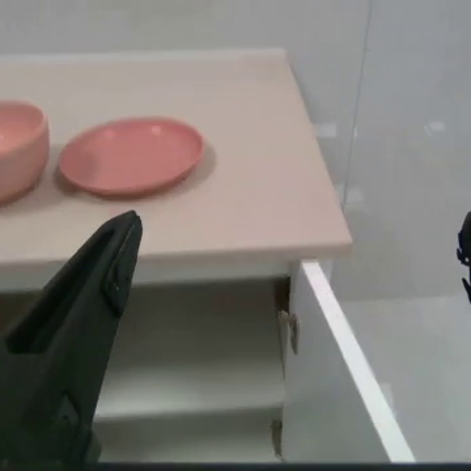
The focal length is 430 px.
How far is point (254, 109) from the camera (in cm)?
61.9
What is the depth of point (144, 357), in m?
0.715
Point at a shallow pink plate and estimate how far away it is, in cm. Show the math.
Location: (136, 155)
Edge pixels: (60, 157), (200, 157)
Apparent size = 200 - 60 = 140 px
Real size ~ 16.3 cm
Distance from the camera = focal length * real size / apparent size = 430 * 16.3 / 140 = 50.1 cm
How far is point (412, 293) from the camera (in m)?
1.373
